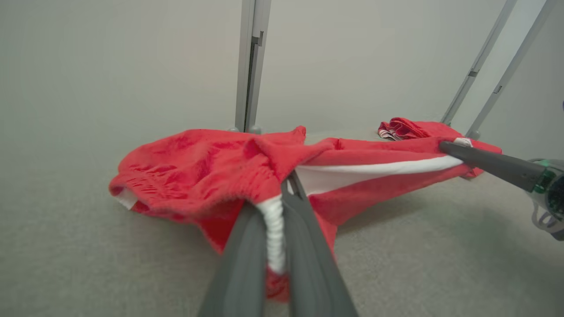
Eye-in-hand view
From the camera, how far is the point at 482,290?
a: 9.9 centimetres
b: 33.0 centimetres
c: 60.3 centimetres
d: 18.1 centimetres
d
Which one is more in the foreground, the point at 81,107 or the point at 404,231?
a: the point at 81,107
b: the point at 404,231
b
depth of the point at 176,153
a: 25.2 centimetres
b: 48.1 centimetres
a
